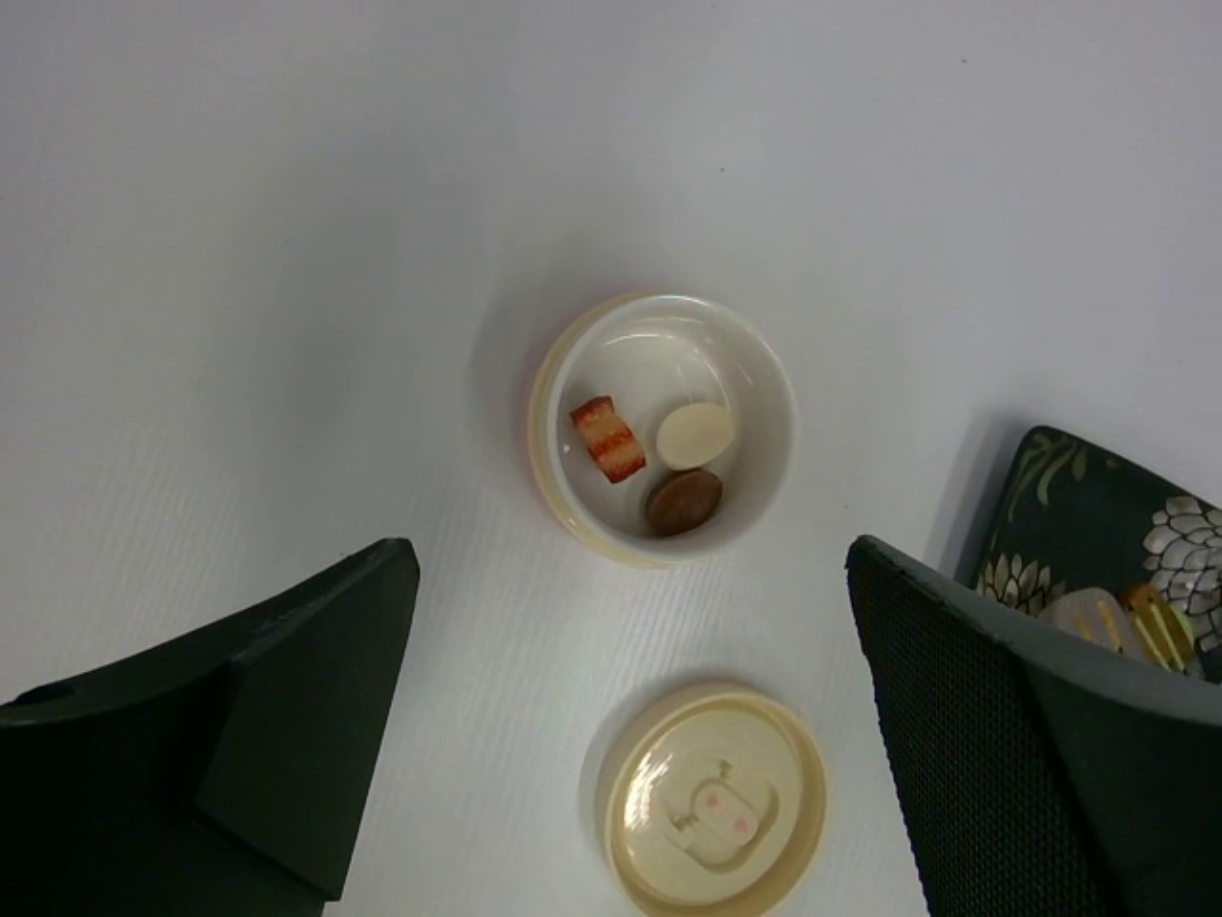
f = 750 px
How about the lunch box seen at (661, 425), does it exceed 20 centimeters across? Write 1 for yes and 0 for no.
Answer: 0
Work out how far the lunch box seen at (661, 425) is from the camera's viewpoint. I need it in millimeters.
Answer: 341 millimeters
